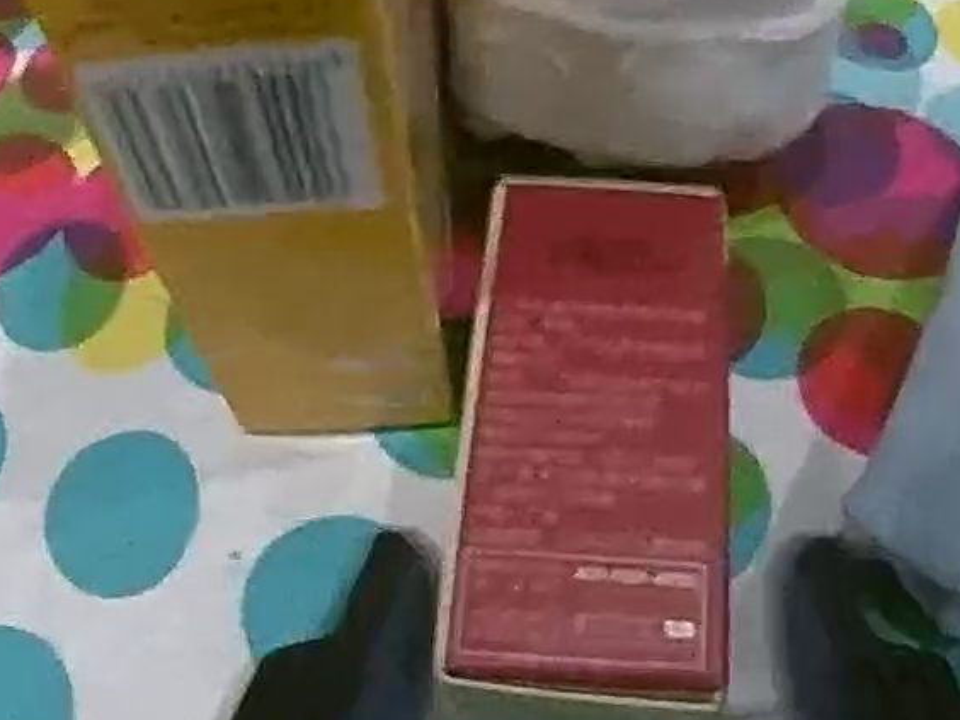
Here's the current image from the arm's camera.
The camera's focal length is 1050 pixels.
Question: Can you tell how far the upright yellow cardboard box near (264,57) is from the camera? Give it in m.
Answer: 0.081 m from the camera.

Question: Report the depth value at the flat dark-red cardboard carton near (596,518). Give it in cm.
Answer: Approximately 10.2 cm.

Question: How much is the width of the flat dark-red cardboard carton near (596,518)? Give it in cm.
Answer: I'd say 2.8 cm.

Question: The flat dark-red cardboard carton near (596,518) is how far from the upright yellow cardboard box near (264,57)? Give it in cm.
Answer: Looks like 5.4 cm.

